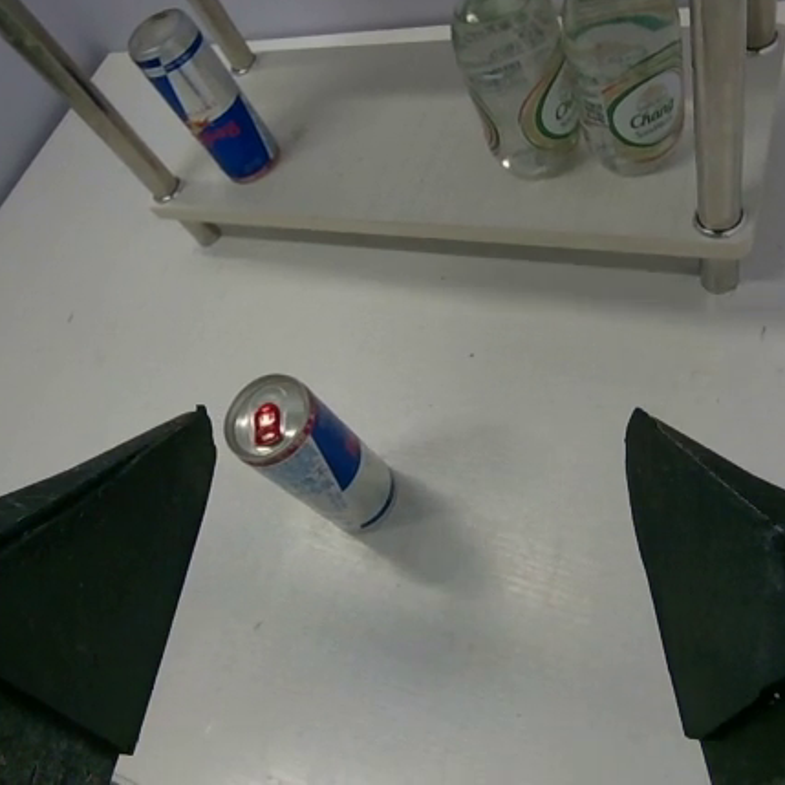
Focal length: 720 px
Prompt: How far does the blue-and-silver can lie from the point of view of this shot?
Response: 0.530 m.

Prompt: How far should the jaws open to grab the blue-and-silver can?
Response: 0.048 m.

